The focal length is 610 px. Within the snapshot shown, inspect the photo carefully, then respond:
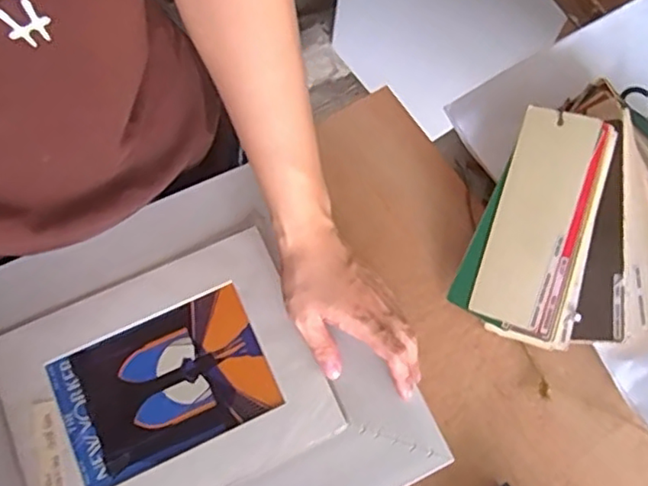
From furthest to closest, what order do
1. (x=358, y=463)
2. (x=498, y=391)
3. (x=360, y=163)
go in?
1. (x=360, y=163)
2. (x=498, y=391)
3. (x=358, y=463)

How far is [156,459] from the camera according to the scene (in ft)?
1.710

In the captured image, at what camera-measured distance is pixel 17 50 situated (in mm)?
312

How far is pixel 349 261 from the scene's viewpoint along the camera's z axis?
505 millimetres

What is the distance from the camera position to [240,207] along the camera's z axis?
0.581 metres

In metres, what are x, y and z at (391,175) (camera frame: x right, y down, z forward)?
(0.073, -0.071, 0.644)

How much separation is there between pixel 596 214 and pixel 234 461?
15.11 inches

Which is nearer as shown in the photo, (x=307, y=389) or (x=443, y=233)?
(x=307, y=389)

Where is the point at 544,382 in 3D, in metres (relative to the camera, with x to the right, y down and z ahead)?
(0.209, 0.133, 0.549)

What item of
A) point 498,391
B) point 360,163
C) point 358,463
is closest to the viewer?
point 358,463

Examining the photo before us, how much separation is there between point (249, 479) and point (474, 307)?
25.4 centimetres

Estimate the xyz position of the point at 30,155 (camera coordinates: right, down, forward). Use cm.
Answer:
(-17.0, -5.0, 38.9)

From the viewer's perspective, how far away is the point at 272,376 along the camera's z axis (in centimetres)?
53.1

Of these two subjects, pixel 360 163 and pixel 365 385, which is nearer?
pixel 365 385

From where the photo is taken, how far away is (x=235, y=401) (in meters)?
0.529

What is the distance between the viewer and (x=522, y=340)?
21.88 inches

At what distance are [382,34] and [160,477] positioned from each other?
1074 millimetres

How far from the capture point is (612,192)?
0.523 meters

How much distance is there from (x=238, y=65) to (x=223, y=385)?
0.876 feet

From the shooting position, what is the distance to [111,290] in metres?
0.575

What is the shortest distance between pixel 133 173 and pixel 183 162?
0.069 metres

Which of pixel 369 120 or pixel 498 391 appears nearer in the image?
pixel 498 391

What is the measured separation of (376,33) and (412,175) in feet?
2.650
